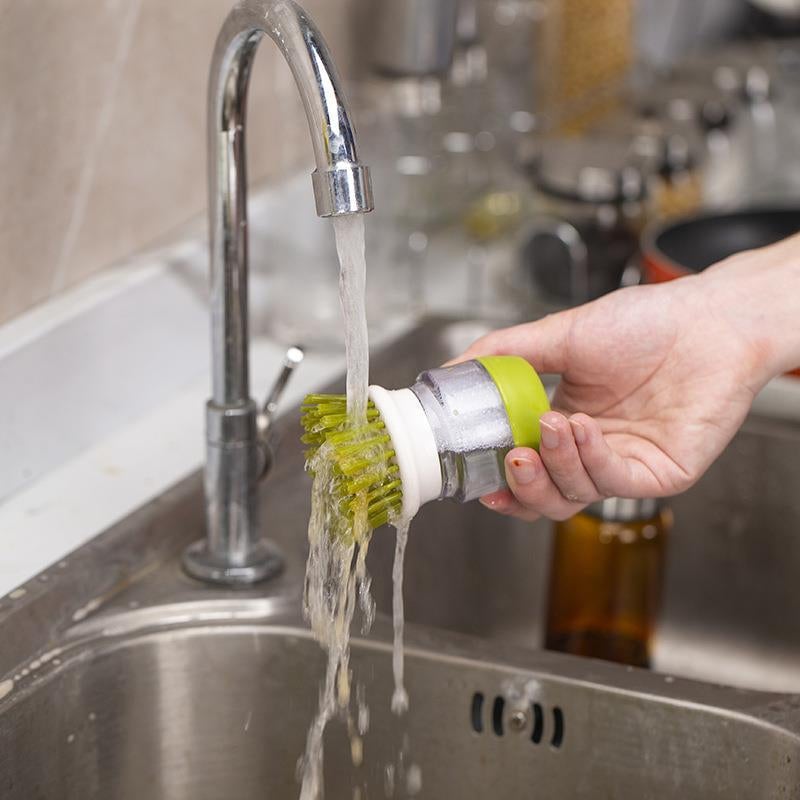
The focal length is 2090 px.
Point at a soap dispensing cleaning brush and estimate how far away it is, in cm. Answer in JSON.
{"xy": [428, 436], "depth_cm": 85.5}
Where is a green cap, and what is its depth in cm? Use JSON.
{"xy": [519, 396], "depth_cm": 88.3}
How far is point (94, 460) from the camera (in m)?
1.109
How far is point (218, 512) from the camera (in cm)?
100.5
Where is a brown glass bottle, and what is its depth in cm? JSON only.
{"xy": [607, 580], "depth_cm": 111.0}
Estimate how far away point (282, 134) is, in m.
1.402
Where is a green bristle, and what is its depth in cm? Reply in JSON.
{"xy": [354, 459], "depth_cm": 85.4}
